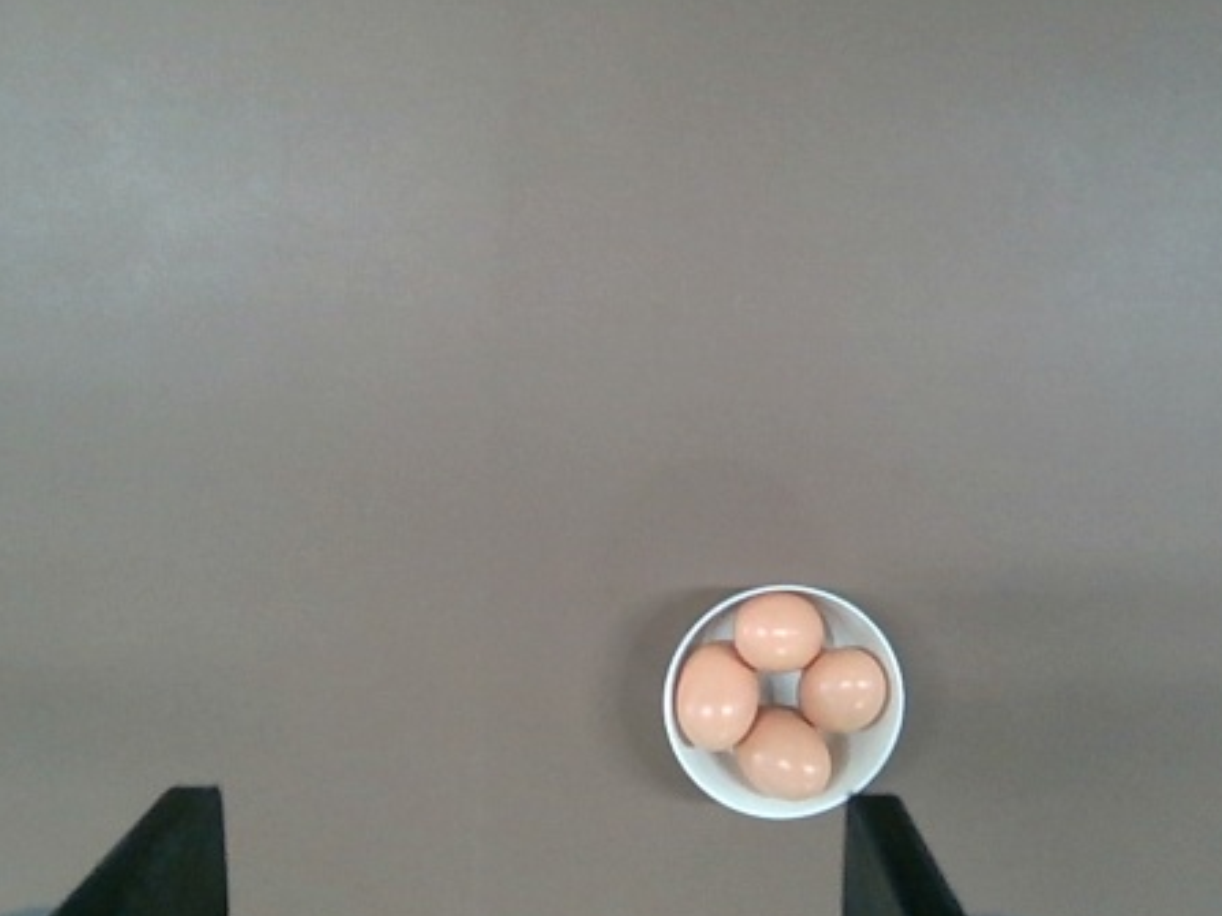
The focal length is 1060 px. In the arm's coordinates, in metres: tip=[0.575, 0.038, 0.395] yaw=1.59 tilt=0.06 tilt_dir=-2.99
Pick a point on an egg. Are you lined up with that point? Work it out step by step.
Egg: pixel (785, 761)
Going straight down, the gripper lands at: (592, 502)
Error right in the picture ≈ 0.095 m
Error up in the picture ≈ -0.125 m
Picture right, in the arm's axes = (cos(yaw), sin(yaw)) = (cos(1.59), sin(1.59)) = (-0.019, 1.000)
Picture up, in the arm's axes = (-sin(yaw), cos(yaw)) = (-1.000, -0.019)
Move = error right × picture right + error up × picture up = 0.095 × (-0.019, 1.000) + (-0.125) × (-1.000, -0.019) = (0.123, 0.097) m
New position = tip + move = (0.575, 0.038) + (0.123, 0.097) = (0.698, 0.135) m
Distance to move = √(0.123² + 0.097²) = 0.157 m
Lined up (within 0.02 m)? 0.157 ≥ 0.02, so no
